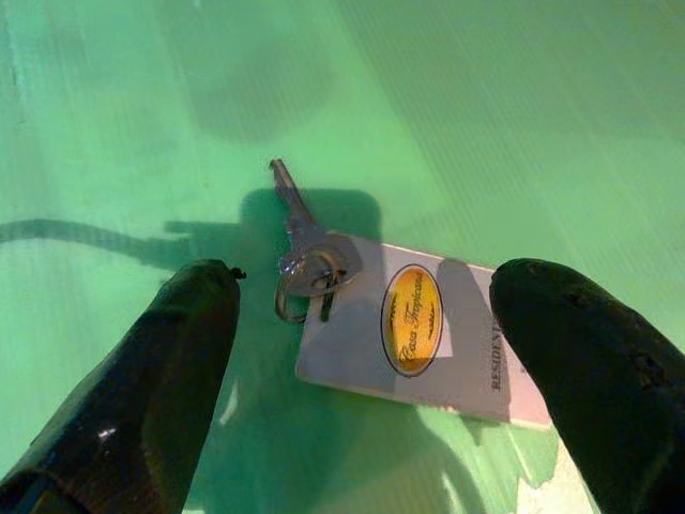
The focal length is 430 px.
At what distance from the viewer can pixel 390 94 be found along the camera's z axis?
0.16 meters

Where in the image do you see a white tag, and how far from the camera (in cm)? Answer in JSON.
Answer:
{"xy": [427, 333], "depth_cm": 12.5}

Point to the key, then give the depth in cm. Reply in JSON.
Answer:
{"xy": [301, 230], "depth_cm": 13.4}

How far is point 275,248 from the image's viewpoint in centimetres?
13.5

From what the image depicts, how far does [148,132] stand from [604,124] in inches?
6.81

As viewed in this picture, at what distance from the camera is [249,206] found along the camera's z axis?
13.8cm

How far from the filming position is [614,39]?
0.19m

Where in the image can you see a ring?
(305,283)

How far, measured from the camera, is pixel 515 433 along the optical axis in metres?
0.12

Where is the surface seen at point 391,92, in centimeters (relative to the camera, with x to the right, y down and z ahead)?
(1.7, -6.1, 16.3)

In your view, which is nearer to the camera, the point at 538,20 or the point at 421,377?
the point at 421,377

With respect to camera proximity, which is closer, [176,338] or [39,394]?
[176,338]

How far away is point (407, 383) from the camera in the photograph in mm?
119

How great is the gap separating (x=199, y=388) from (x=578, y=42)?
8.15 inches

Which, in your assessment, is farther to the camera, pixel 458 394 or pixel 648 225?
pixel 648 225

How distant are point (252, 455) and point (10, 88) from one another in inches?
5.47

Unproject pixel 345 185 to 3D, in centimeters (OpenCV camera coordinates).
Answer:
(0.0, -2.3, 14.4)

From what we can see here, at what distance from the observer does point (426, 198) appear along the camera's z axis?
148 mm

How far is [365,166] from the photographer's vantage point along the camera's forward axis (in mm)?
149
